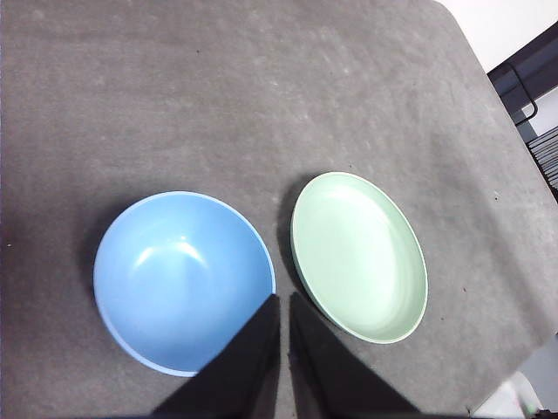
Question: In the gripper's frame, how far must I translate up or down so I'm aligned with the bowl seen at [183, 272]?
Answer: 3.8 inches down

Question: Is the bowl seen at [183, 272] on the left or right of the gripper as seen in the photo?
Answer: left

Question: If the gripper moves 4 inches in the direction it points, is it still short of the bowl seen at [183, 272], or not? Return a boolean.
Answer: true

